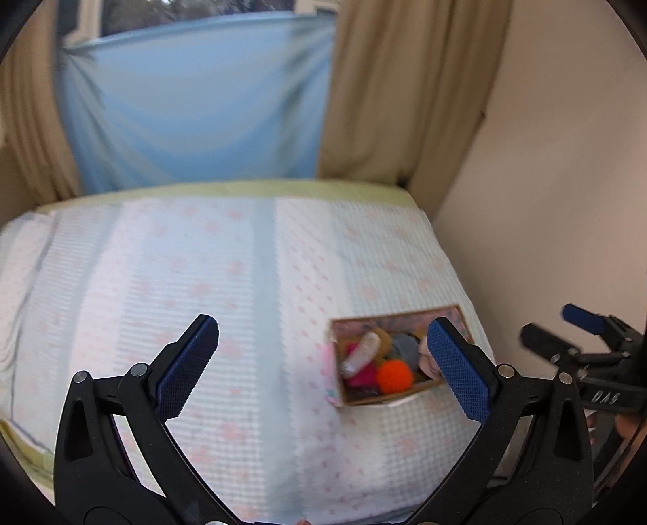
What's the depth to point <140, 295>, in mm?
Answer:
513 millimetres.
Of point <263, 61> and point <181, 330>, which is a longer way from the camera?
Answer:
Point <263, 61>, it's more distant.
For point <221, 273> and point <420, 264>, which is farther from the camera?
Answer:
It's point <420, 264>.
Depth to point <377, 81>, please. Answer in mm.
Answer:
Point <377, 81> sits about 626 millimetres away.
